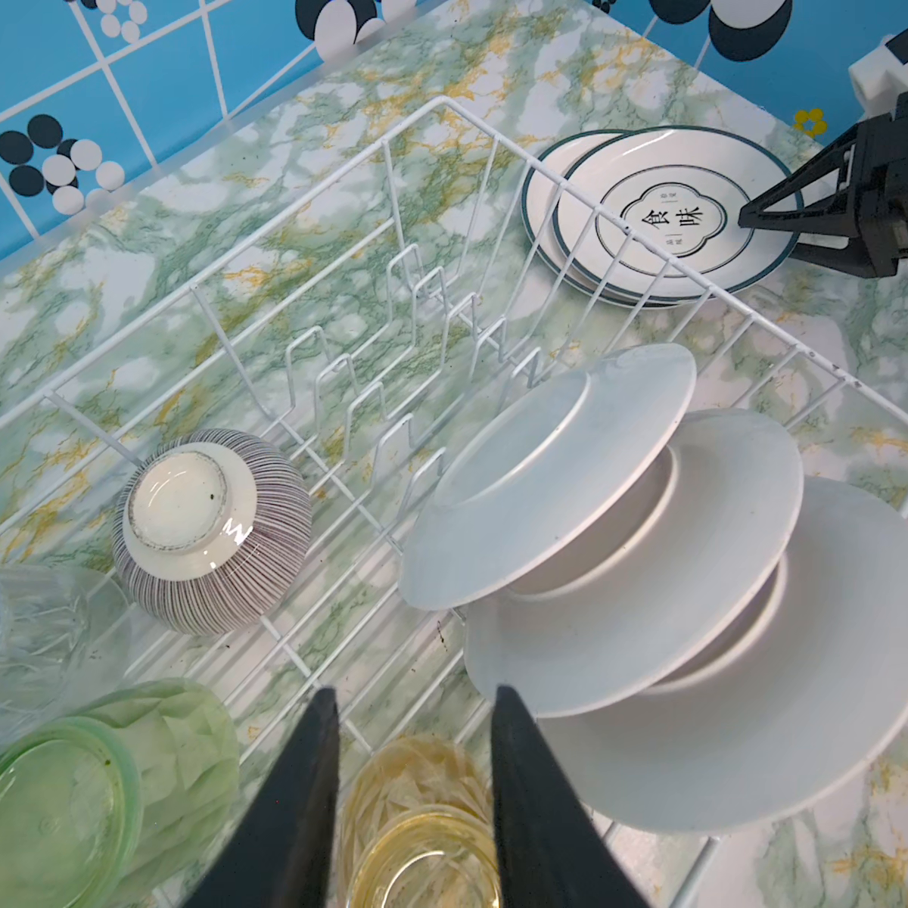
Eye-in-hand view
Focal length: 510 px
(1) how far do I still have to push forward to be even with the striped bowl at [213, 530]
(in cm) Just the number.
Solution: 14.2
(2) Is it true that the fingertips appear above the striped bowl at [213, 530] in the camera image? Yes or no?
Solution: no
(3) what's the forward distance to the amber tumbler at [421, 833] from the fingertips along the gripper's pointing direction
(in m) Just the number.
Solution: 0.040
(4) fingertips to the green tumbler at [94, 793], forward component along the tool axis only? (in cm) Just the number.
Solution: 4.8
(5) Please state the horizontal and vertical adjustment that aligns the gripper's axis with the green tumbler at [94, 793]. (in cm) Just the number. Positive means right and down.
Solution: -11.4, 10.8
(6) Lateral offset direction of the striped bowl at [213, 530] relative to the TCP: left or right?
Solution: left
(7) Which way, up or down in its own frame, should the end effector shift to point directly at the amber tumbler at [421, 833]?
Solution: down
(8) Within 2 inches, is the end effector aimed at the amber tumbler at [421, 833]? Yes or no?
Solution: no
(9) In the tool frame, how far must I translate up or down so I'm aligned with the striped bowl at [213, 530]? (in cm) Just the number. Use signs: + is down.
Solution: 7.0
